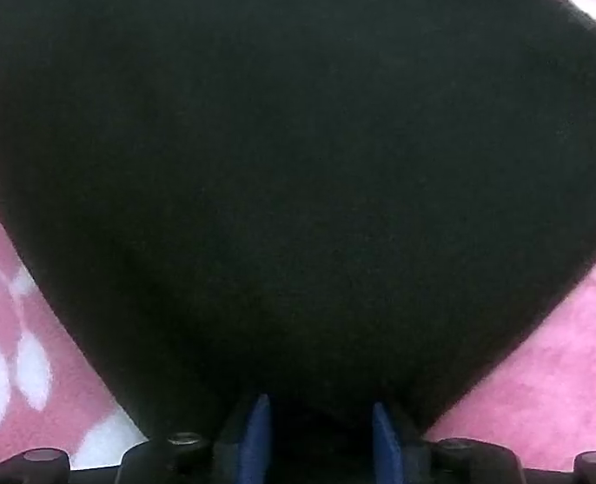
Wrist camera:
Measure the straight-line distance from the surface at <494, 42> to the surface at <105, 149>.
Approx. 15.4 centimeters
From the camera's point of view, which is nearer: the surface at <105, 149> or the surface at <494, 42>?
The surface at <105, 149>
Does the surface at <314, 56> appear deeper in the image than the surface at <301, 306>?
Yes
